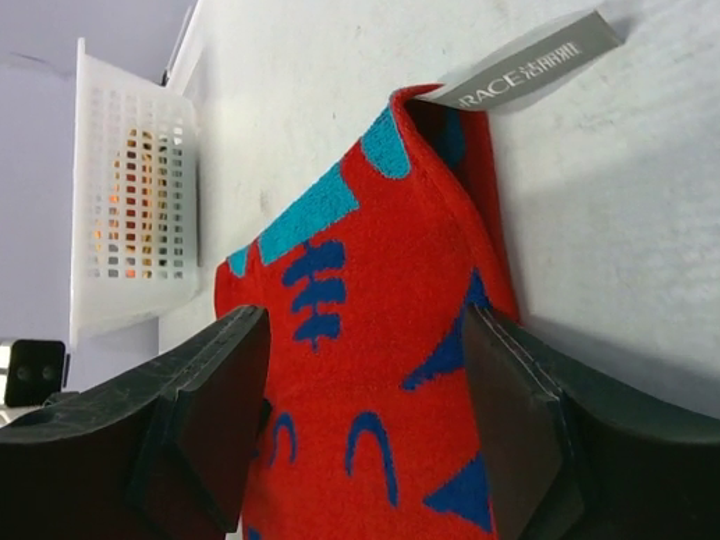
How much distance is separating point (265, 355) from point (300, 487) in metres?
0.14

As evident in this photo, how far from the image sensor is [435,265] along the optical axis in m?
0.17

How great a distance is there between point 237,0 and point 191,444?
41.3 centimetres

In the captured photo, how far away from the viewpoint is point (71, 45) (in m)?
0.72

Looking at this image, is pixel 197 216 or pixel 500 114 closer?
pixel 500 114

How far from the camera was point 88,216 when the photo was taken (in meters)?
0.44

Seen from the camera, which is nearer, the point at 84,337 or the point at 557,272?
the point at 557,272

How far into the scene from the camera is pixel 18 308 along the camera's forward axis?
2.411 ft

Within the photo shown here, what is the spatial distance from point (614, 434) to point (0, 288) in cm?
83.5

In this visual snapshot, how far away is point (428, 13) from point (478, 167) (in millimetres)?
67

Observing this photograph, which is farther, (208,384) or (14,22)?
(14,22)

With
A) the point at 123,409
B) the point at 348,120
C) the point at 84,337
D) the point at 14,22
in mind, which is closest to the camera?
the point at 123,409

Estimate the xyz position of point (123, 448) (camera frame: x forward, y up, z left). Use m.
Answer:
(0.064, -0.020, 0.027)

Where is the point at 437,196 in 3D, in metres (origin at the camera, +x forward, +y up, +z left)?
(0.164, 0.022, -0.023)

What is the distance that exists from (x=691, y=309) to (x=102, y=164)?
0.46 meters

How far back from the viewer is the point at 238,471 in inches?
4.69

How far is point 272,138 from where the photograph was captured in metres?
0.33

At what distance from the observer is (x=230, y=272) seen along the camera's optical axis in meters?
0.36

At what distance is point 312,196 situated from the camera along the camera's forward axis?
0.24m

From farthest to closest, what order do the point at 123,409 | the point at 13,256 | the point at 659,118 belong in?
the point at 13,256, the point at 659,118, the point at 123,409

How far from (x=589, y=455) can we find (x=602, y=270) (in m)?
0.06

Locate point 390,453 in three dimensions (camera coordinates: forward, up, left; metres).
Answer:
(0.194, -0.064, -0.011)

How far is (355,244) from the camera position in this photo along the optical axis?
0.21 meters
